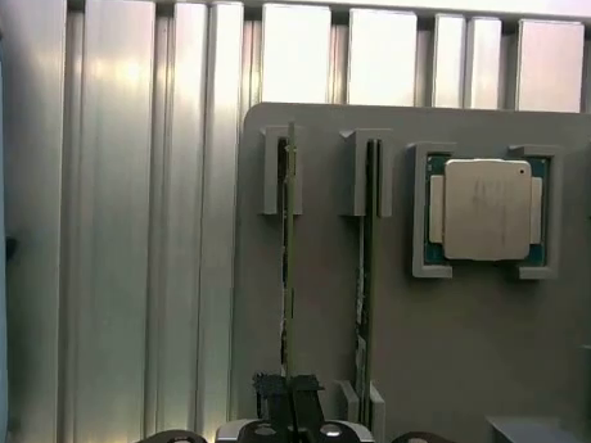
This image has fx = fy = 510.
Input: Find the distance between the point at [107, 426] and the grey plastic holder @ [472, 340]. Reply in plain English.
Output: Measured point to point, the point at [107, 426] and the grey plastic holder @ [472, 340] are 0.172 meters apart.
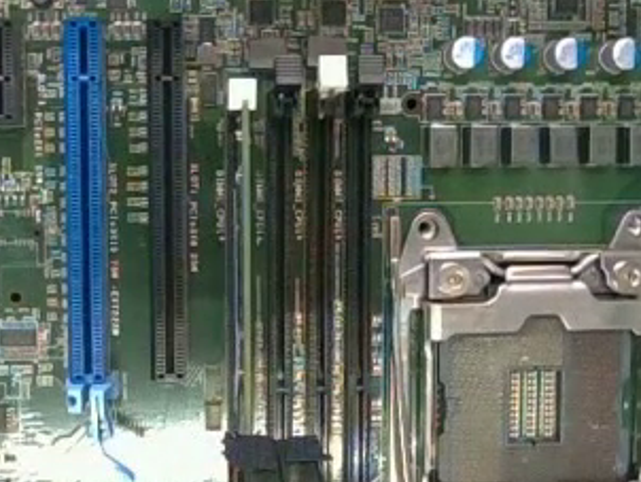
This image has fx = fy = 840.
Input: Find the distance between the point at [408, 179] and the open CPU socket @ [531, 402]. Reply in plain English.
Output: Measured point to point, the point at [408, 179] and the open CPU socket @ [531, 402] are 0.068 meters apart.
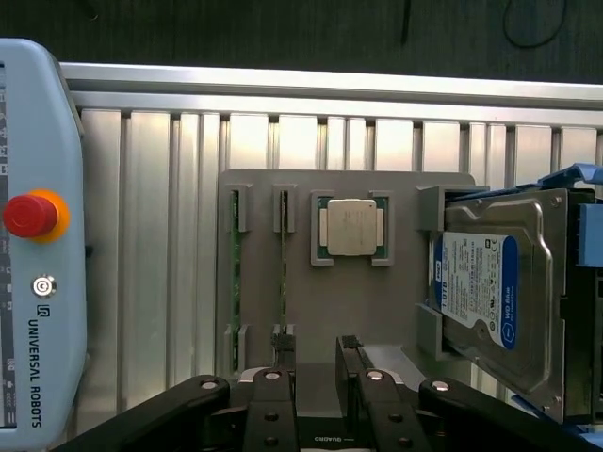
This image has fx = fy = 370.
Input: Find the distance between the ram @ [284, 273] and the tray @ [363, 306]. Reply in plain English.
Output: Measured point to point, the ram @ [284, 273] and the tray @ [363, 306] are 0.070 meters apart.
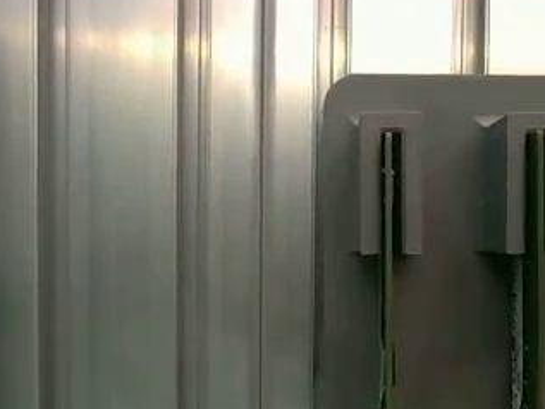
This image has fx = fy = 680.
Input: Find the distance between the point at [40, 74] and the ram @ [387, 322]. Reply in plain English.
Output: Measured point to point, the point at [40, 74] and the ram @ [387, 322] are 0.122 meters apart.
